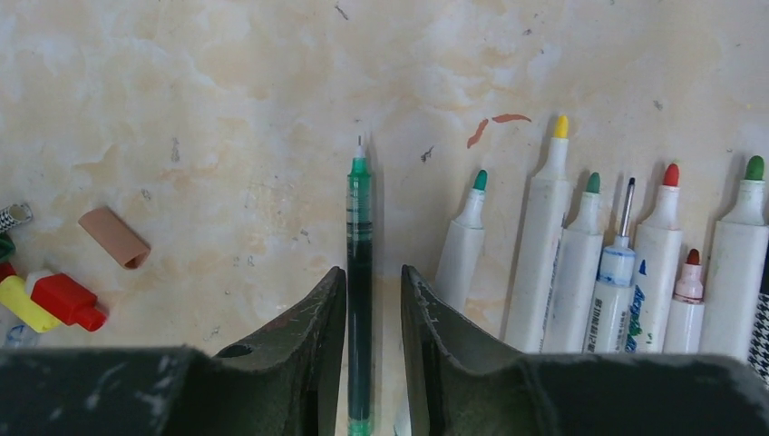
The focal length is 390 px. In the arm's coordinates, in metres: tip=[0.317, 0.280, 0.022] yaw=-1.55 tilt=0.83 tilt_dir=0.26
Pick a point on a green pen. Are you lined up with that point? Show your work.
Green pen: at (359, 179)
Going straight down, the gripper lands at: (374, 274)
Error right in the image: about -0.005 m
Error up in the image: about 0.036 m
Image right, in the arm's axes = (cos(yaw), sin(yaw)) = (cos(-1.55), sin(-1.55)) = (0.021, -1.000)
Image up, in the arm's axes = (-sin(yaw), cos(yaw)) = (1.000, 0.021)
Move = error right * image right + error up * image up = -0.005 * (0.021, -1.000) + 0.036 * (1.000, 0.021) = (0.036, 0.006) m
Goal = tip + move = (0.317, 0.280) + (0.036, 0.006) = (0.353, 0.286) m
Distance to move = sqrt(0.036^2 + 0.006^2) = 0.036 m
Lined up (within 0.02 m)? 0.036 >= 0.02, so no
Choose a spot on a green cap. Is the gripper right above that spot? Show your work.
Green cap: at (594, 182)
Going straight down, the gripper lands at: (374, 274)
Error right in the image: about 0.075 m
Error up in the image: about 0.034 m
Image right, in the arm's axes = (cos(yaw), sin(yaw)) = (cos(-1.55), sin(-1.55)) = (0.021, -1.000)
Image up, in the arm's axes = (-sin(yaw), cos(yaw)) = (1.000, 0.021)
Move = error right * image right + error up * image up = 0.075 * (0.021, -1.000) + 0.034 * (1.000, 0.021) = (0.036, -0.074) m
Goal = tip + move = (0.317, 0.280) + (0.036, -0.074) = (0.353, 0.206) m
Distance to move = sqrt(0.036^2 + (-0.074)^2) = 0.082 m
Lined up (within 0.02 m)? 0.082 >= 0.02, so no
